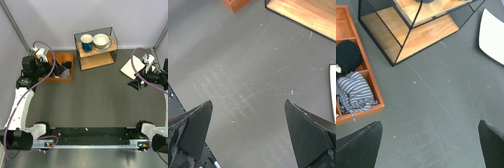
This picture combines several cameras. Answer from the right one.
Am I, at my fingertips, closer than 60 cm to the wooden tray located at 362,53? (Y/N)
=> Y
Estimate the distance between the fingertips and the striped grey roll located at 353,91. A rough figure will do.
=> 25 cm
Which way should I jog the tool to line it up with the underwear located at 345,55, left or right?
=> left
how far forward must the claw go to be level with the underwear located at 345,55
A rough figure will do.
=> 22 cm
